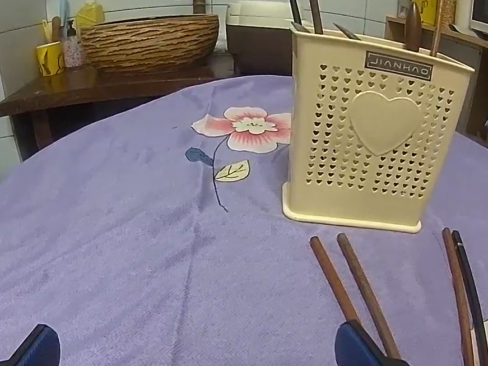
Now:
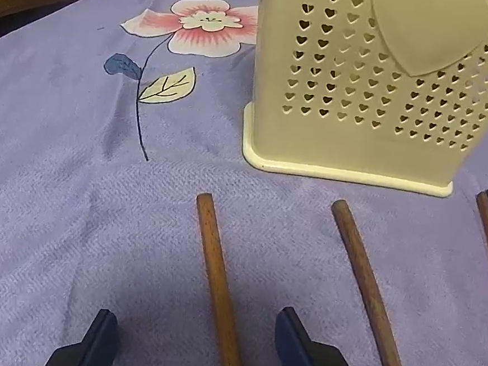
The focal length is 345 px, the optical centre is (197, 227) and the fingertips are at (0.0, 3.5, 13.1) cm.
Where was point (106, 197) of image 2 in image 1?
[204, 230]
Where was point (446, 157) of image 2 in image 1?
[410, 204]
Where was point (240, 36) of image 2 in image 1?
[276, 138]
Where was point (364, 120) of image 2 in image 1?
[353, 185]
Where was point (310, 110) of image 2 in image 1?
[321, 181]
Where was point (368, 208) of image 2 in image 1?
[361, 239]
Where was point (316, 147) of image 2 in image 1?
[327, 205]
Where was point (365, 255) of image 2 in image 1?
[358, 263]
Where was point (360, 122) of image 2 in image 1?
[351, 187]
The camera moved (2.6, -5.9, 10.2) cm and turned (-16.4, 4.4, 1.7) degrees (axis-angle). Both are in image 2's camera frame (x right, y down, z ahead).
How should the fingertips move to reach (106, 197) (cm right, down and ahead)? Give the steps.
Same point in image 1: (204, 230)
Lens distortion: small
Without the rotation = (204, 230) rotated by (16.4, -4.4, -1.7) degrees = (176, 129)
Disparity in x = 176 - 106 = 70 px
Pixels from centre = 176 - 197 = -21 px
Depth = (focal length * move right - pixels from centre * move ahead) / disparity = (345 * 2.6 - (-21) * 10.2) / 70 = (897 - (-214.2)) / 70 = 1111.2 / 70 = 15.9 cm
Right of the camera = (x - centre x) * depth / focal length = (106 - 197) * 15.9 / 345 = -4.2 cm
Down from the camera = (y - centre y) * depth / focal length = (197 - 227) * 15.9 / 345 = -1.4 cm
From the fingertips = (right, down, depth) - fingertips = (-4.2, -1.4, 15.9) - (0.0, 3.5, 13.1) = (-4.2, -4.9, 2.8) cm
Would closing now pinch that exact spot? no
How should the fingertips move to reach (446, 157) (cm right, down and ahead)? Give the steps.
Same point in image 1: (410, 204)
Lens distortion: too large to triangulate
Depth: about 14.7 cm
Right of the camera: about 13.4 cm
Down from the camera: about -3.7 cm
From the fingertips = (right, down, depth) - fingertips = (13.4, -3.7, 14.7) - (0.0, 3.5, 13.1) = (13.4, -7.2, 1.6) cm
Would closing now pinch that exact spot? no
